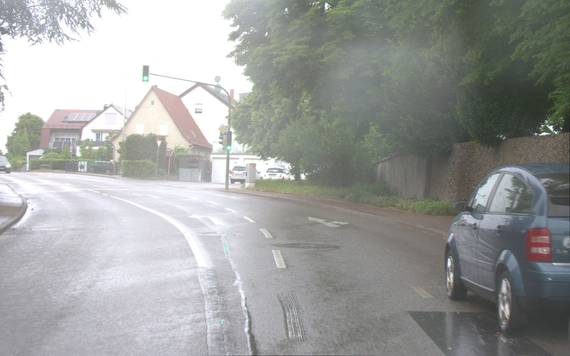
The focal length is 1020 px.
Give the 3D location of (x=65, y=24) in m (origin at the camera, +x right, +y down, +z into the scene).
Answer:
(-6.28, -4.30, 29.35)

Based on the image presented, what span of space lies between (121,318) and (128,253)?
719cm

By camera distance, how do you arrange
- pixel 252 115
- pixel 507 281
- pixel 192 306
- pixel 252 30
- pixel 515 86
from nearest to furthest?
pixel 507 281, pixel 192 306, pixel 515 86, pixel 252 30, pixel 252 115

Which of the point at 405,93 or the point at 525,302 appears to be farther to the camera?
the point at 405,93

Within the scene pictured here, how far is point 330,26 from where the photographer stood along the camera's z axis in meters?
37.5

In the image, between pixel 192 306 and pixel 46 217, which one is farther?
pixel 46 217

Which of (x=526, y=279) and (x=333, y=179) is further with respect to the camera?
(x=333, y=179)

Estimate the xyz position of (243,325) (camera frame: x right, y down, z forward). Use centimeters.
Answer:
(-38, 142, 962)

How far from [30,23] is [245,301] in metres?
19.8

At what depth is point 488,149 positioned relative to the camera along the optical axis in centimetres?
2955

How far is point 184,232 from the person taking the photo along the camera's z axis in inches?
846

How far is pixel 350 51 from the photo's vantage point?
116 ft

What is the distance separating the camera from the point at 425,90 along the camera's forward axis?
33131mm

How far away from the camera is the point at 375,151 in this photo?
51.7m

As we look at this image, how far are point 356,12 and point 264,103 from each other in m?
27.3

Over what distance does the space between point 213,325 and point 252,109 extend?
5343 centimetres

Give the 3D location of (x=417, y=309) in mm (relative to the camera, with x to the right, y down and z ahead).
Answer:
(1440, 1436, 10889)

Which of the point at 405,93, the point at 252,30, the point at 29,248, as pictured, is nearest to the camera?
the point at 29,248

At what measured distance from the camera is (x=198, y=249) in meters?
17.5

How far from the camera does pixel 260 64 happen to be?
129 feet

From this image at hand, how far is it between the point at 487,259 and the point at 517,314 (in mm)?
544

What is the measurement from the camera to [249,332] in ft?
30.2

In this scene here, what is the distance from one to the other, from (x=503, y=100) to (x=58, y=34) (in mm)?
12551
